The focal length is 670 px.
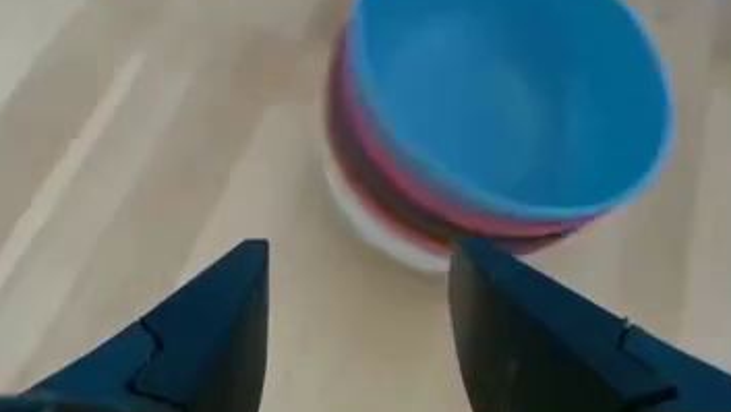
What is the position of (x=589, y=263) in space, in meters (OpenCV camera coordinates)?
(0.136, 0.035, 0.432)

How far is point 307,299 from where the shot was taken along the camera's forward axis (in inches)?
14.98

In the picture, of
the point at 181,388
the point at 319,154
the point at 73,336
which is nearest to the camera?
the point at 181,388

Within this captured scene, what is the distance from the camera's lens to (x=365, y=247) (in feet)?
1.313

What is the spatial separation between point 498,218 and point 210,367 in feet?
0.770

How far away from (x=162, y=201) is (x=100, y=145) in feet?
0.169

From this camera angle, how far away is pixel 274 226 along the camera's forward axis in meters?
0.392

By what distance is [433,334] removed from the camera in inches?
15.39

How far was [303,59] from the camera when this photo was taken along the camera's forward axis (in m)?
0.440

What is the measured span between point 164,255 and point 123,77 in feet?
0.392

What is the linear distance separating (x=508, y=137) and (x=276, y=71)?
0.529 ft

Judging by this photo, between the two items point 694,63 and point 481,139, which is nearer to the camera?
point 481,139

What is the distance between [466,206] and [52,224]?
22.9 centimetres

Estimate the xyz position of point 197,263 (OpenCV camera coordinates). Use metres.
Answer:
(-0.095, 0.032, 0.373)

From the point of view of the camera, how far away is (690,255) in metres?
0.451

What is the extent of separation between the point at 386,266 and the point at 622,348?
0.328 metres

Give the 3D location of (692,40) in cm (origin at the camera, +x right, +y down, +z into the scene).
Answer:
(24.7, -12.7, 52.5)

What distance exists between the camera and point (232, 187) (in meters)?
0.395

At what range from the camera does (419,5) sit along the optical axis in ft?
1.078

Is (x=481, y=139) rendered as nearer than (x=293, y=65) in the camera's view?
Yes

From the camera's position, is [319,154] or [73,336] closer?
[73,336]

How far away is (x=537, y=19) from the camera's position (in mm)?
349

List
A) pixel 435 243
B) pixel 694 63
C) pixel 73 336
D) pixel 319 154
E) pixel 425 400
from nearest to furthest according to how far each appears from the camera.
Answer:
pixel 435 243 < pixel 73 336 < pixel 425 400 < pixel 319 154 < pixel 694 63
